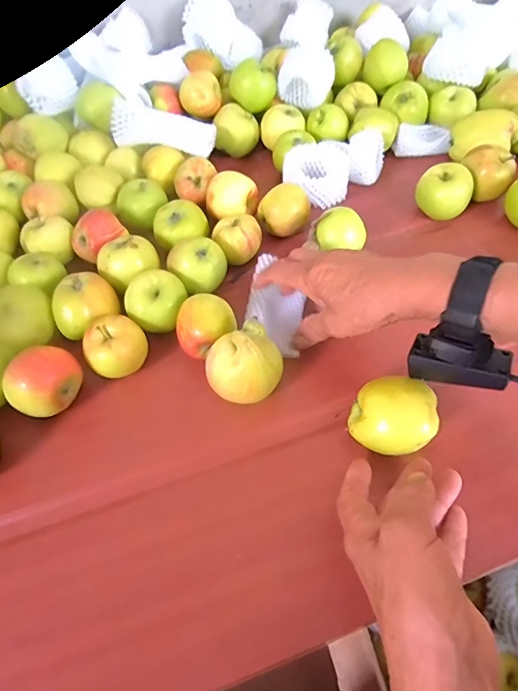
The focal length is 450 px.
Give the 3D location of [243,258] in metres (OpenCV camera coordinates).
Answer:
(-0.017, -0.094, 0.481)

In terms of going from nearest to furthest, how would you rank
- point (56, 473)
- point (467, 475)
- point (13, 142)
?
point (467, 475), point (56, 473), point (13, 142)

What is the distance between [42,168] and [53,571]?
18.38 inches

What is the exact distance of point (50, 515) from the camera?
36.7 centimetres

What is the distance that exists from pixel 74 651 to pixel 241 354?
23.9cm

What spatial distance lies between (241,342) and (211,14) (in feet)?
1.755

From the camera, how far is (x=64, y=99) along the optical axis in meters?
0.588

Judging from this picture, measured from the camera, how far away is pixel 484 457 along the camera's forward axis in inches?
14.24

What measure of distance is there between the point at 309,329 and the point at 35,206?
0.364m

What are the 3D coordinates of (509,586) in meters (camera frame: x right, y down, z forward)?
(0.252, 0.243, 0.450)

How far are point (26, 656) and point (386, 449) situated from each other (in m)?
0.294

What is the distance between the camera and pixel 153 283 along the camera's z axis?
429mm

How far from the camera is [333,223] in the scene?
47.6 centimetres

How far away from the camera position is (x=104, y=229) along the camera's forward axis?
0.490 meters

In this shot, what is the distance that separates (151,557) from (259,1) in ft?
2.496

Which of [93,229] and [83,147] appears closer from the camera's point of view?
[93,229]

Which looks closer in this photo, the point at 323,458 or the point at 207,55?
the point at 323,458

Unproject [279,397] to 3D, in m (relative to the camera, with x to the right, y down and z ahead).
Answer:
(0.019, 0.049, 0.420)

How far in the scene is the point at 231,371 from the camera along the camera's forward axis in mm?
366

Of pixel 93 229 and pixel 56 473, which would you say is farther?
pixel 93 229

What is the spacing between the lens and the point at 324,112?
58.8cm

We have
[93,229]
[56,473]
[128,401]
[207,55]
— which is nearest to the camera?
[56,473]

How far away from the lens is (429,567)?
0.223m
